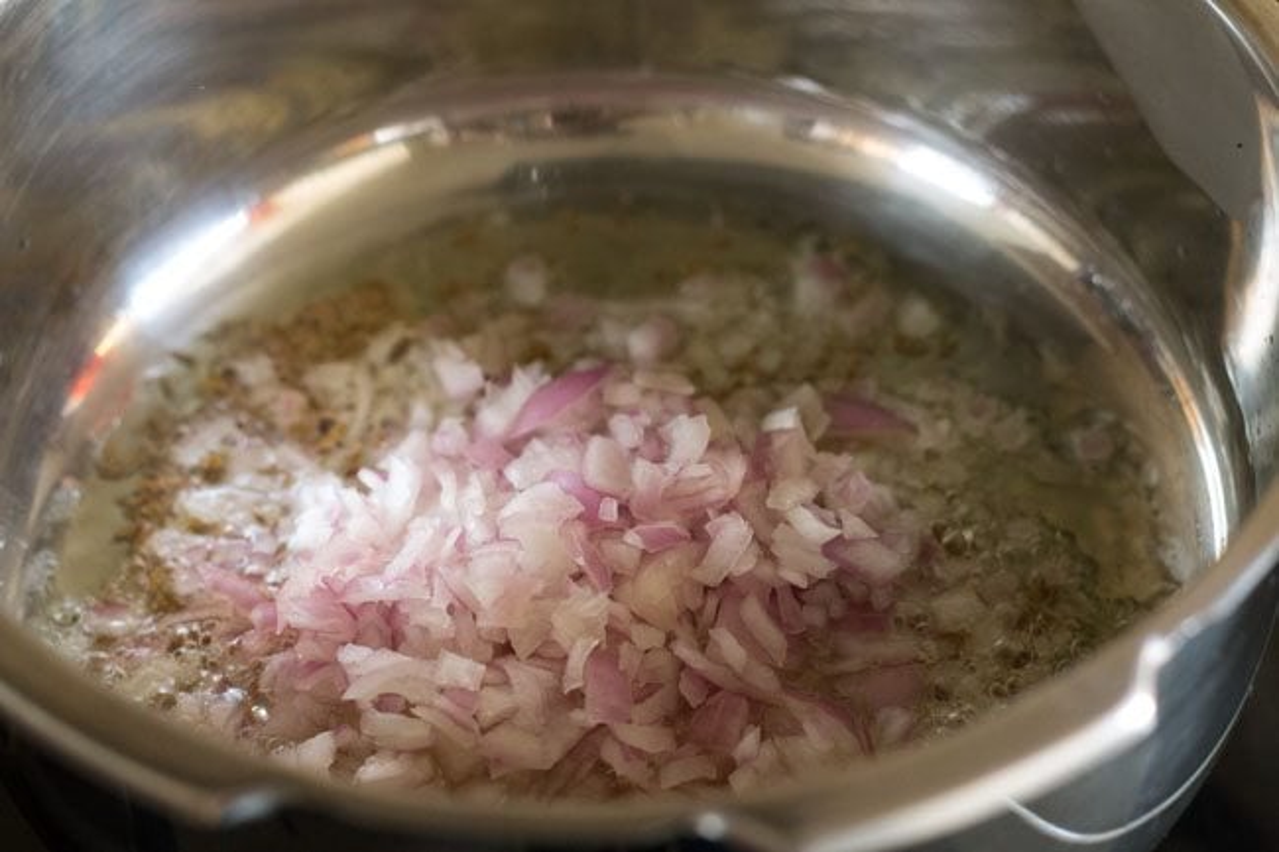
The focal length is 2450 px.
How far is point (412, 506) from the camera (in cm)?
30.1
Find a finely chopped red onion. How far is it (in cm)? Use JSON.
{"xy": [575, 557], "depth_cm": 28.9}
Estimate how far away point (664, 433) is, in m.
0.306
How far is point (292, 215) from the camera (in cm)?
34.8
